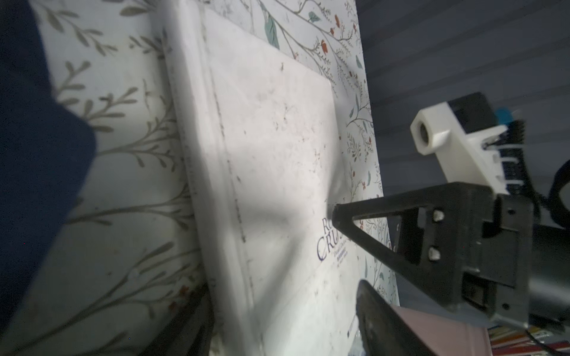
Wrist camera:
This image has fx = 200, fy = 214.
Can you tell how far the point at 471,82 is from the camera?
0.32 m
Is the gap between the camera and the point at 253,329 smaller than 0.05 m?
no
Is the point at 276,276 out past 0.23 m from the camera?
no
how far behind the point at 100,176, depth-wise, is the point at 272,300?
0.03 m
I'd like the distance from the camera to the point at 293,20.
0.18 m
